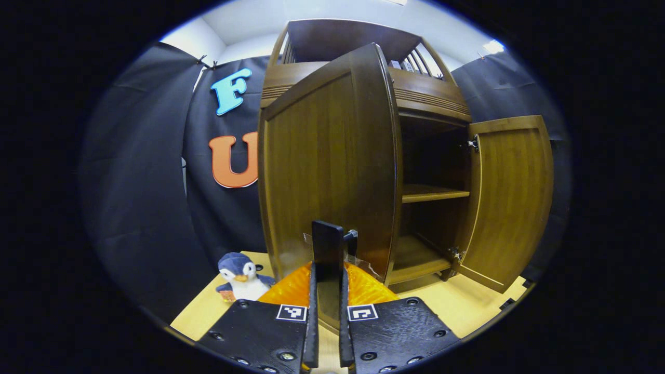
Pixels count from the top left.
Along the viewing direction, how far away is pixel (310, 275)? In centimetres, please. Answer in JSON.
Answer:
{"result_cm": 10.9}
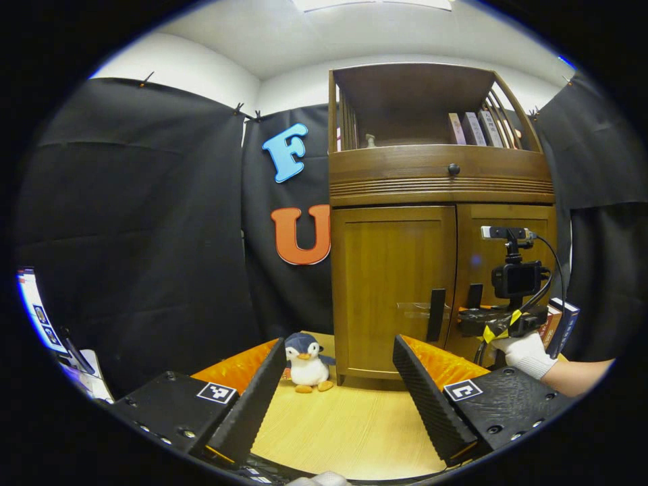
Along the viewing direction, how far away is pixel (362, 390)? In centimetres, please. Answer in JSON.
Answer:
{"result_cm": 48.4}
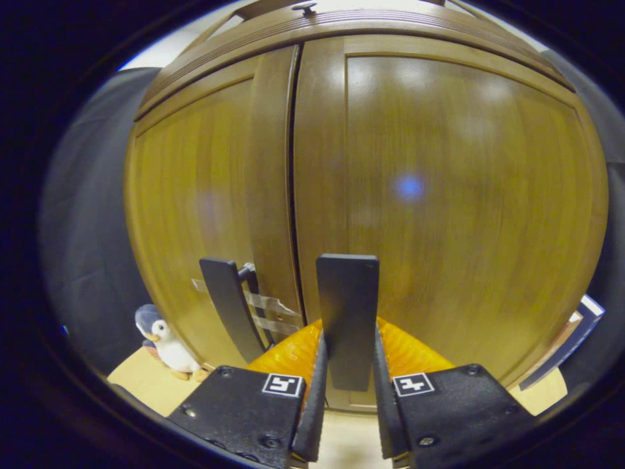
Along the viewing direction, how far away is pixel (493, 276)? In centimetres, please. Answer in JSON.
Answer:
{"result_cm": 10.8}
